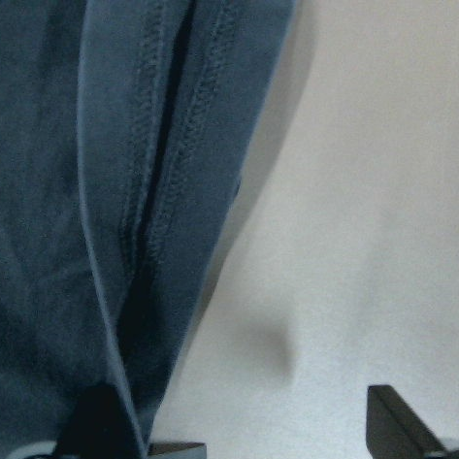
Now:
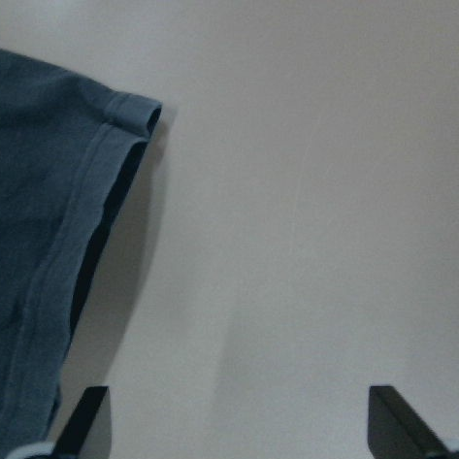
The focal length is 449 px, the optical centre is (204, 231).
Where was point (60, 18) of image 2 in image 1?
out of view
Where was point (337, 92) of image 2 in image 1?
out of view
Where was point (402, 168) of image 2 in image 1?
out of view
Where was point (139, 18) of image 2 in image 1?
out of view
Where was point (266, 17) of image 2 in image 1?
out of view
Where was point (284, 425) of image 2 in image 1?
[434, 280]
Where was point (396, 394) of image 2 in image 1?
on the gripper
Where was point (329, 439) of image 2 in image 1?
out of view
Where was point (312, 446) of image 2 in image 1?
out of view
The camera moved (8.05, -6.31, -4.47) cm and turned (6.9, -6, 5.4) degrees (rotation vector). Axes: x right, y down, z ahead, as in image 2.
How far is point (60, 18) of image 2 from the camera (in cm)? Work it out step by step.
In image 1: out of view, so can't triangulate
Estimated depth ≈ 27.9 cm
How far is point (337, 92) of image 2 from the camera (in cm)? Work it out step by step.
In image 1: out of view, so can't triangulate
Estimated depth ≈ 27.9 cm
